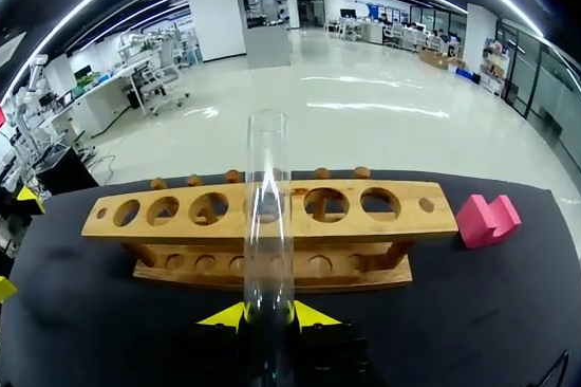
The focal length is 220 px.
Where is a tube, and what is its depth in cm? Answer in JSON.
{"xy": [269, 246], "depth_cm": 9.5}
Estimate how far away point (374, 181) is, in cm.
11.0
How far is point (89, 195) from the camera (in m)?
0.27
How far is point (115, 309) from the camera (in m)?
0.16
